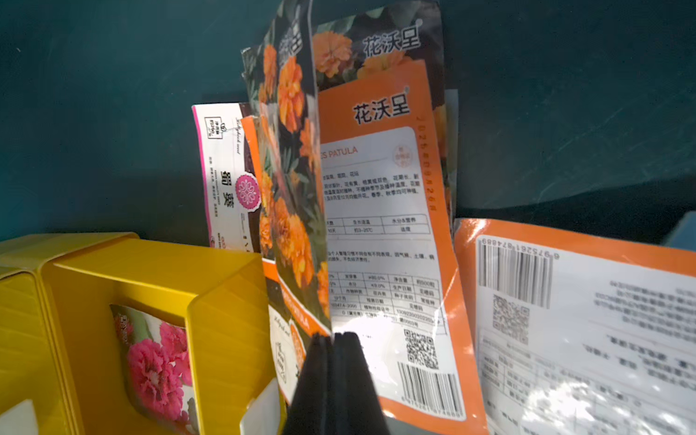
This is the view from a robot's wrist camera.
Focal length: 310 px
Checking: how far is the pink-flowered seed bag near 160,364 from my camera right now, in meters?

0.286

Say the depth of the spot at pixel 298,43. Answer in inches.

3.9

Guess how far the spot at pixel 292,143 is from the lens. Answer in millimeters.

112

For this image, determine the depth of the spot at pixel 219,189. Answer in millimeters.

221

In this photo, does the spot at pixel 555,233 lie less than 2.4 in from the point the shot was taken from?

no

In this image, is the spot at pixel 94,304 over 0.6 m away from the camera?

no

